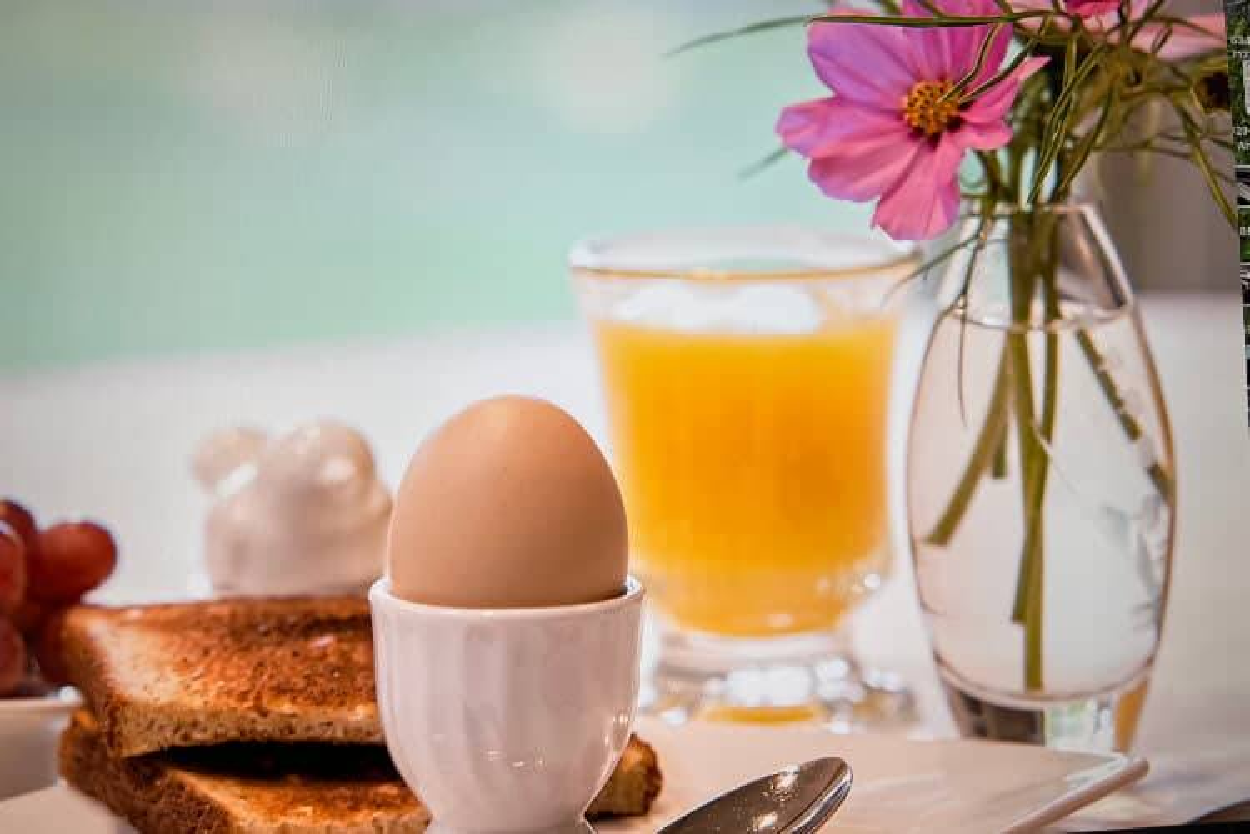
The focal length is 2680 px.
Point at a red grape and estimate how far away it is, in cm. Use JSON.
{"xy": [70, 561], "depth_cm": 62.8}
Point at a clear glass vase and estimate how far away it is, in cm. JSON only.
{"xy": [1042, 486], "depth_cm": 56.0}
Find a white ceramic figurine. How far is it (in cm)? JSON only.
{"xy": [292, 511], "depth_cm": 63.1}
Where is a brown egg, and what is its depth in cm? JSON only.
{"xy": [507, 512], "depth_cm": 46.0}
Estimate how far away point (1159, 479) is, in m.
0.564
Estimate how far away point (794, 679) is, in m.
0.651
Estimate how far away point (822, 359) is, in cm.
64.7
